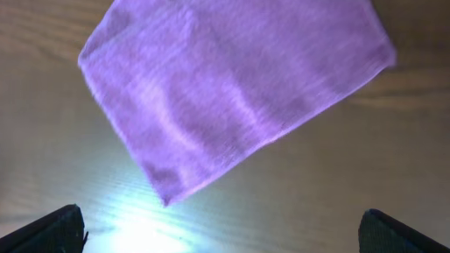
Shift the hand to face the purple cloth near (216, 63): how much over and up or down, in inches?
Left by 0.1 in, up by 0.5 in.
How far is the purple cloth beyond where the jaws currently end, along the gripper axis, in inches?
Approx. 8.0 in.
